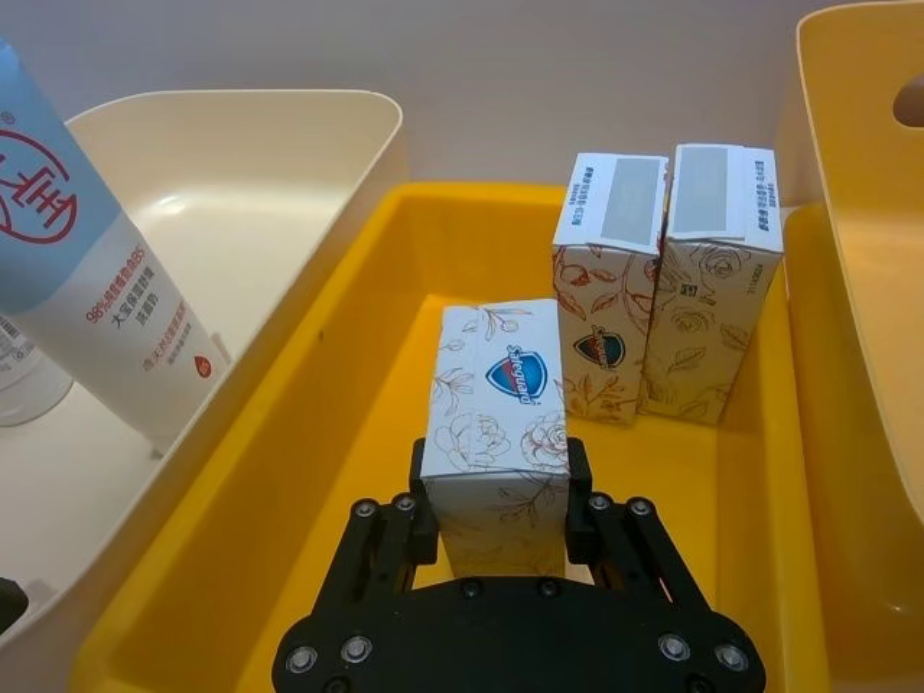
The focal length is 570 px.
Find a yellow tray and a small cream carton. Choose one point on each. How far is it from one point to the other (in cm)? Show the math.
Yellow tray: pixel (197, 621), depth ≈ 17.3 cm
Small cream carton: pixel (724, 238), depth ≈ 17.9 cm
Gap in the image plane ≈ 20.3 cm
Depth gap = 17.9 - 17.3 = 0.6 cm
Distance = √(gap in the image plane² + depth gap²) = √(20.3² + 0.6²) = 20.3 cm
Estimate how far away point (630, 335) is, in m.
0.210
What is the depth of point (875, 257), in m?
0.313
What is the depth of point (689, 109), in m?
0.330
